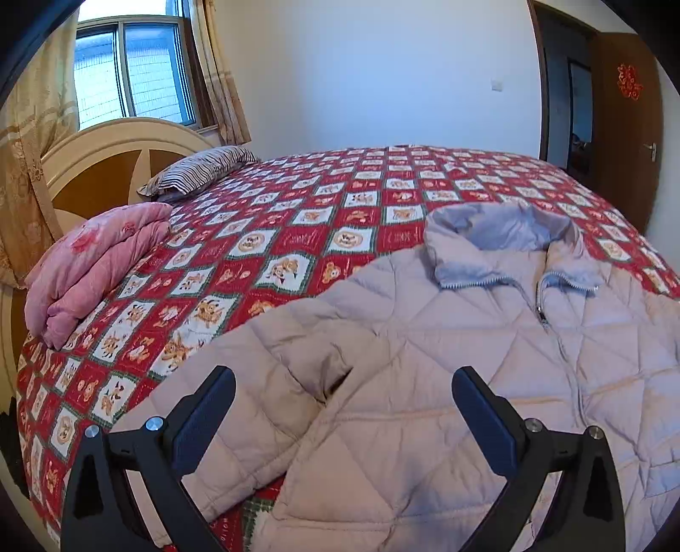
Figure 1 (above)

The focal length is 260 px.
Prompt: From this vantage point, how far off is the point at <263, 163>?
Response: The point at <263, 163> appears at a camera distance of 1236 mm.

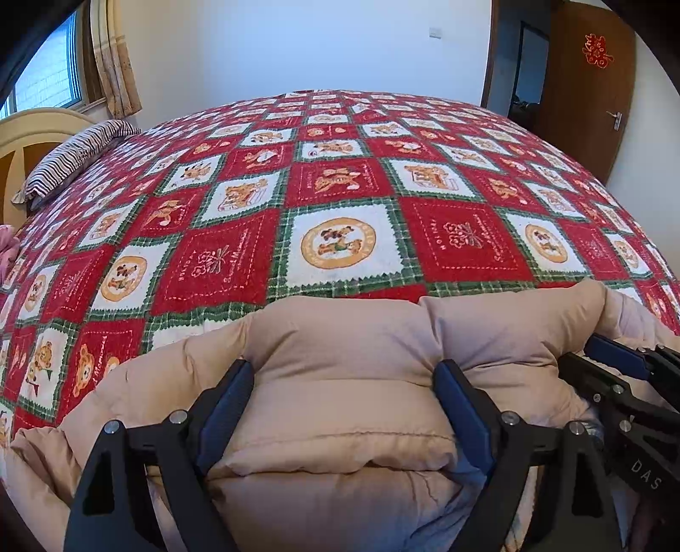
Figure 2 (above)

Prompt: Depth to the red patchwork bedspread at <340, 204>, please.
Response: Relative to the camera, the red patchwork bedspread at <340, 204> sits at a depth of 205 mm.

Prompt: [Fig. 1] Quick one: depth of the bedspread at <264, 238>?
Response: The bedspread at <264, 238> sits 486 mm from the camera.

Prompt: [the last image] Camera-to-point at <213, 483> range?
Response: The point at <213, 483> is at a depth of 60 mm.

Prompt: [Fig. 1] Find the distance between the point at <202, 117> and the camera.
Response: From where the picture was taken, the point at <202, 117> is about 1330 mm away.

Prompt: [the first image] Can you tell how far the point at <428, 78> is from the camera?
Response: From the look of it, the point at <428, 78> is 1395 mm from the camera.

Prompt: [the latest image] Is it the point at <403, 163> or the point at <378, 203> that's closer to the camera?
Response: Measured from the camera, the closer of the point at <403, 163> and the point at <378, 203> is the point at <378, 203>.

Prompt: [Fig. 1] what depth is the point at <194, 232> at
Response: Along the camera's viewing axis, the point at <194, 232> is 605 mm out.

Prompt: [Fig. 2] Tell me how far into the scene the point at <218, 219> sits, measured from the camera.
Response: The distance from the camera to the point at <218, 219> is 209 mm.

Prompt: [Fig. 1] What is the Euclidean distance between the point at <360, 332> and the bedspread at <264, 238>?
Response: A string stretched from the point at <360, 332> to the bedspread at <264, 238> would measure 325 mm.

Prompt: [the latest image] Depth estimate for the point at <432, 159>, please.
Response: The point at <432, 159> sits 276 mm from the camera.

